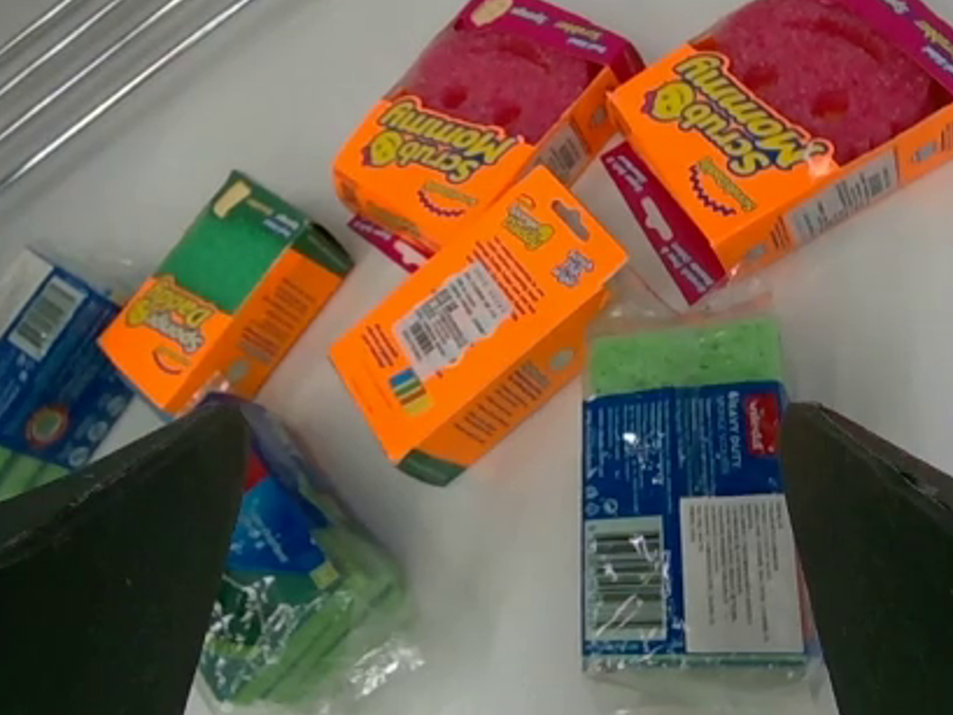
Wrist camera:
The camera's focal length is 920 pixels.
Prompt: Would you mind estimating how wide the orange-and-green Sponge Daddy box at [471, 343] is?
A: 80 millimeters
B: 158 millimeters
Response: A: 80 millimeters

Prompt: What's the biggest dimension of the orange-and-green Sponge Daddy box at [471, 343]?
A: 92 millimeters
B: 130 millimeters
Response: B: 130 millimeters

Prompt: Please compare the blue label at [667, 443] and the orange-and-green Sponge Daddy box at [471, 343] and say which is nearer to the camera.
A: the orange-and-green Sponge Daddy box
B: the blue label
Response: B: the blue label

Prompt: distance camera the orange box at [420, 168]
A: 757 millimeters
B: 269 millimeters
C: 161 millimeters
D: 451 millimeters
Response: D: 451 millimeters

